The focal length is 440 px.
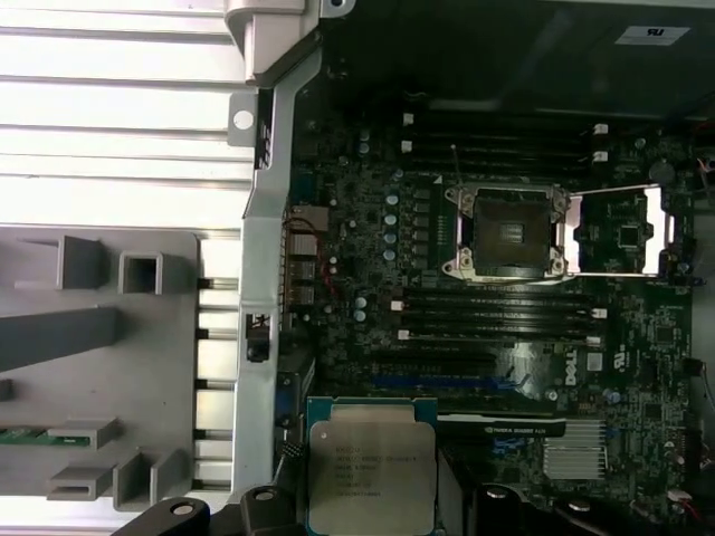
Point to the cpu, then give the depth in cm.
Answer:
[371, 469], 14.2 cm

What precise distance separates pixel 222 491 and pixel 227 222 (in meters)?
0.213

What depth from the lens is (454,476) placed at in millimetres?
121

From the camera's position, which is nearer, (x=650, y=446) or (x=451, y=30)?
(x=451, y=30)

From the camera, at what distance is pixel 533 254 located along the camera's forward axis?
1.089 ft

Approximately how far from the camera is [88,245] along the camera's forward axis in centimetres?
33.1

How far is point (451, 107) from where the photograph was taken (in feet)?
1.092

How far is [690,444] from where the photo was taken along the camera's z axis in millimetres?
332

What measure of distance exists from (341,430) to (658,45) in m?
0.261

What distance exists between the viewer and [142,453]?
0.335 metres

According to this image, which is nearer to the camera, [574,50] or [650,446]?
[574,50]

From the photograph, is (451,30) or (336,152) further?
(336,152)

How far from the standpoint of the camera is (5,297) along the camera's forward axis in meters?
0.341

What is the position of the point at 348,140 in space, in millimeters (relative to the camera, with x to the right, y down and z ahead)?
(-8, -101, 335)

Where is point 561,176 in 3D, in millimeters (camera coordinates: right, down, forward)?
(154, -73, 334)

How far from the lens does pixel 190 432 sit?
1.123 ft

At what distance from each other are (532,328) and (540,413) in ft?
0.271

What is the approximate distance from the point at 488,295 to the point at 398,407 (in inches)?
7.90
